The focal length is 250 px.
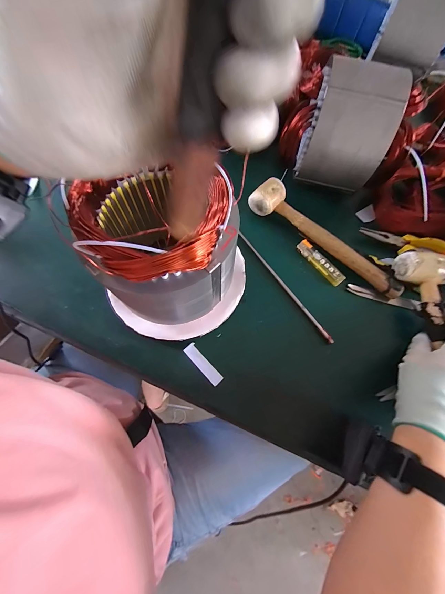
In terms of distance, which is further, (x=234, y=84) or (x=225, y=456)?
(x=225, y=456)

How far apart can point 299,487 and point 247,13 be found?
125.3 centimetres

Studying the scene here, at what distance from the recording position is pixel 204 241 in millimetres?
200

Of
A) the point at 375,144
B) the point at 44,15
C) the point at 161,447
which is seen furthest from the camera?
the point at 161,447

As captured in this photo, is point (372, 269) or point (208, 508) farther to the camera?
point (208, 508)

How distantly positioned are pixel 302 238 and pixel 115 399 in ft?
1.322

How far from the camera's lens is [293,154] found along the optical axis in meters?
0.409

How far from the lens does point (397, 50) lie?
0.447 meters

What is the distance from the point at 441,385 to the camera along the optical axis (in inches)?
10.08

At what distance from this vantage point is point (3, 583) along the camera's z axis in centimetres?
13.9

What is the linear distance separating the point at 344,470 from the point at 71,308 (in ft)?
1.329

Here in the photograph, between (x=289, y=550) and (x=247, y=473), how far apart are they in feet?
2.336

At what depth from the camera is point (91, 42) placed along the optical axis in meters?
0.082

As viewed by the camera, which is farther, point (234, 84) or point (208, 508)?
point (208, 508)

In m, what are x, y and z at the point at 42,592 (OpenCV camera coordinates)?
(-0.108, 0.177, 0.148)

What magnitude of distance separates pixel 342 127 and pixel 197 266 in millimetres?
292

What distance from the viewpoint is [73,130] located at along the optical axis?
0.105m

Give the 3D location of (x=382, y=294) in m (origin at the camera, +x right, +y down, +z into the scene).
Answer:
(0.241, -0.004, 0.370)

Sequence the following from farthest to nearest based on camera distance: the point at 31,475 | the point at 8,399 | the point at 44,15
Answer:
the point at 8,399 → the point at 31,475 → the point at 44,15

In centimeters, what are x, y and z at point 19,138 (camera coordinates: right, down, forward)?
(-9.1, -7.1, 11.0)

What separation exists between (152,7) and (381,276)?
1.253 feet

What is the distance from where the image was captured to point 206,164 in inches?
4.78

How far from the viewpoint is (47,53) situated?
0.272 feet
